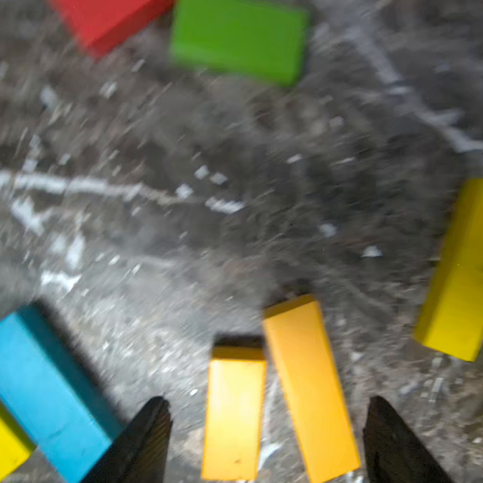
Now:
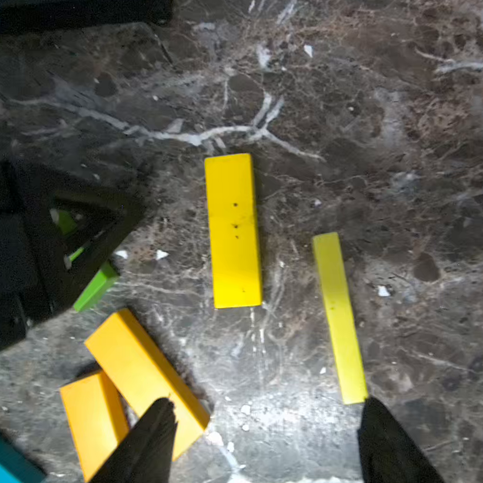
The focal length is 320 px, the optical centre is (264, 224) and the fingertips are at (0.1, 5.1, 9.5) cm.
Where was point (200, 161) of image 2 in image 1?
[457, 172]
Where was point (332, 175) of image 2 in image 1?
out of view
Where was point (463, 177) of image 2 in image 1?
out of view
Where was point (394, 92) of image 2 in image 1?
out of view
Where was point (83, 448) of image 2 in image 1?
[211, 430]
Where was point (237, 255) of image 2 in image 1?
[476, 302]
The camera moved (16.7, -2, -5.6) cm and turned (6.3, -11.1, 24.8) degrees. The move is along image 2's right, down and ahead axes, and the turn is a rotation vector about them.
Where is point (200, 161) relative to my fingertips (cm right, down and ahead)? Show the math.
Match in image 1: (457, 172)
Lens distortion: small
Corrected for the turn = (457, 172) rotated by (-6.3, 11.1, -24.8) degrees = (506, 104)
Parallax in x = 506 − 200 = 306 px
Pixels from centre = 506 − 264 = 242 px
Depth = (focal length × move right − pixels from centre × move ahead) ÷ parallax = (320 × 16.7 − 242 × (-5.6)) ÷ 306 = (5344 − (-1355.2)) ÷ 306 = 6699.2 ÷ 306 = 21.9 cm
Right of the camera ≈ -4.3 cm
Down from the camera ≈ -4.0 cm
Offset = (right, down, depth) − fingertips = (-4.3, -4.0, 21.9) − (0.1, 5.1, 9.5) = (-4.4, -9.1, 12.4) cm
Between the fingers? no
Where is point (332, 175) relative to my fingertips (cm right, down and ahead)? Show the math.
Match in image 1: out of view, so can't triangulate
Estimated depth ≈ 20.9 cm
Right of the camera ≈ 4.5 cm
Down from the camera ≈ -3.0 cm
Offset = (right, down, depth) − fingertips = (4.5, -3.0, 20.9) − (0.1, 5.1, 9.5) = (4.4, -8.1, 11.4) cm
Between the fingers? no
